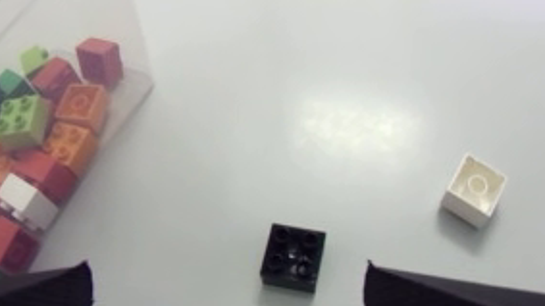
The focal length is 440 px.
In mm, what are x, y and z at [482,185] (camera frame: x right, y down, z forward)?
(130, 19, 248)

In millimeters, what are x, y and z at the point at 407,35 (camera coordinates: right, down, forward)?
(113, -97, 343)

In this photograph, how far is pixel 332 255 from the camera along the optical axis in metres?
0.25

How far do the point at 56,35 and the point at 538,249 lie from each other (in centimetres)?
32.0

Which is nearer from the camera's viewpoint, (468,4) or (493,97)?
(493,97)

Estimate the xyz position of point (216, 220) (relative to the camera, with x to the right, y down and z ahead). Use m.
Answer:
(-0.035, 0.042, 0.271)

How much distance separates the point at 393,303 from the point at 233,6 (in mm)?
338

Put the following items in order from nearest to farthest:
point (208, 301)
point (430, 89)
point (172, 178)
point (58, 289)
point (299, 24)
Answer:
point (58, 289)
point (208, 301)
point (172, 178)
point (430, 89)
point (299, 24)

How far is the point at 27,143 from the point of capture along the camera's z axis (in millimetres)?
227

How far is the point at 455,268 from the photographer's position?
0.24 m

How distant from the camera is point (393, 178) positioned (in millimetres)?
276

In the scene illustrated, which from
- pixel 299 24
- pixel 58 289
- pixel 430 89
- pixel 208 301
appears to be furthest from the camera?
pixel 299 24

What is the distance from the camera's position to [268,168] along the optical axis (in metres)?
0.29

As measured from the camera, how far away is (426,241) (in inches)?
9.93

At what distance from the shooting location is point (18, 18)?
0.603 ft

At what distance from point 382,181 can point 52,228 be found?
22.7 centimetres

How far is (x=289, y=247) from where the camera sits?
0.785ft

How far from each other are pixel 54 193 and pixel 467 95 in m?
0.30

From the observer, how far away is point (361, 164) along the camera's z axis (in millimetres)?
284

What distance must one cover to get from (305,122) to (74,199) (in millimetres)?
173

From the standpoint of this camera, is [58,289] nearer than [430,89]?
Yes

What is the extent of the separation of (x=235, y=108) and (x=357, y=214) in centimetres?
11.7

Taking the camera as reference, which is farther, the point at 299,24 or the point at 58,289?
the point at 299,24
